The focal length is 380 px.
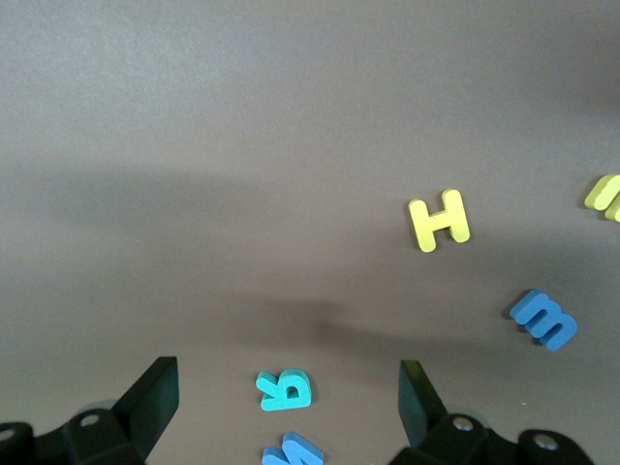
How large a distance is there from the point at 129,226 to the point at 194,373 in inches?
4.27

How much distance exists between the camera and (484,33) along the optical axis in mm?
202

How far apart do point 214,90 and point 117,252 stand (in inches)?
4.71

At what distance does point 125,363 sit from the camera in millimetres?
258

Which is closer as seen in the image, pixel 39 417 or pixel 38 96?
pixel 38 96

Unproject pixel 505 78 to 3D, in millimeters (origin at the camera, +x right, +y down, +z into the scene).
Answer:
(107, -88, 207)

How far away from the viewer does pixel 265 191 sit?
22.7cm

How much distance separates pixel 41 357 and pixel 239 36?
0.828ft

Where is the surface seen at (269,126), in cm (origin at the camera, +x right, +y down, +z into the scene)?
(-2.5, -6.4, 21.9)

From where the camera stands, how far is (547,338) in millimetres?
230

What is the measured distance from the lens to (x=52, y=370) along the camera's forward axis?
0.26 metres

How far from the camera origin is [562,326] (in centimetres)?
22.7

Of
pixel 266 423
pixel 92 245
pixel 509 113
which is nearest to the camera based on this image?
pixel 509 113

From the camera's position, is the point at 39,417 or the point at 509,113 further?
the point at 39,417

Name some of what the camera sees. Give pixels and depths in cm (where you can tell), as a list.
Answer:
- blue letter (291,452)
- teal letter (285,389): 24.8 cm

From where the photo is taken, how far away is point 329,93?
0.21 meters

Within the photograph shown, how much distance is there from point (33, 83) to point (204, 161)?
4.34 inches

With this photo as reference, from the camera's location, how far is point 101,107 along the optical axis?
0.22m
